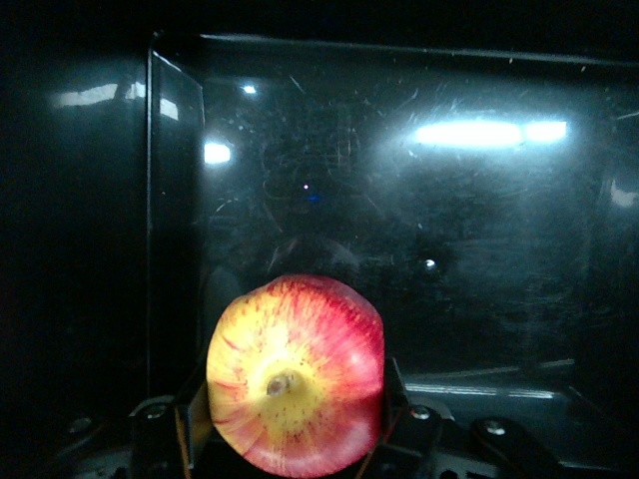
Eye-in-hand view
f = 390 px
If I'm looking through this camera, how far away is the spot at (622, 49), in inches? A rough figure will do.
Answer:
That's 7 inches.
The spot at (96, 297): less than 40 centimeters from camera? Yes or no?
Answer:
yes
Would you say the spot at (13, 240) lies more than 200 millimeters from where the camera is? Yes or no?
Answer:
no
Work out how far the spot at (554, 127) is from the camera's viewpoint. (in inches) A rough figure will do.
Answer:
Roughly 8 inches.
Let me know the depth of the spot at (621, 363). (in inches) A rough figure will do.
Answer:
It's 8 inches away.
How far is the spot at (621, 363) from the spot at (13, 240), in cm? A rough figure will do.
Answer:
They're about 28 centimeters apart.
